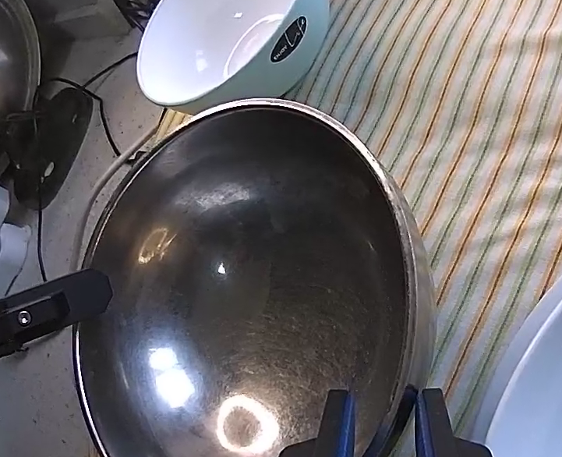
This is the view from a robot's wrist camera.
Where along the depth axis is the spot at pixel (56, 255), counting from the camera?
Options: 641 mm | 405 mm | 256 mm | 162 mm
405 mm
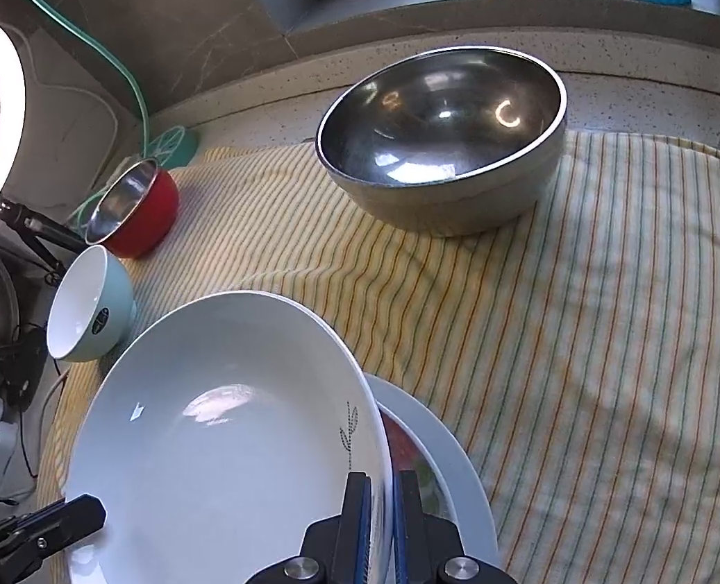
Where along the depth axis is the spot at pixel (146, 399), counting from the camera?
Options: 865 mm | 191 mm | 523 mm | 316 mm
191 mm
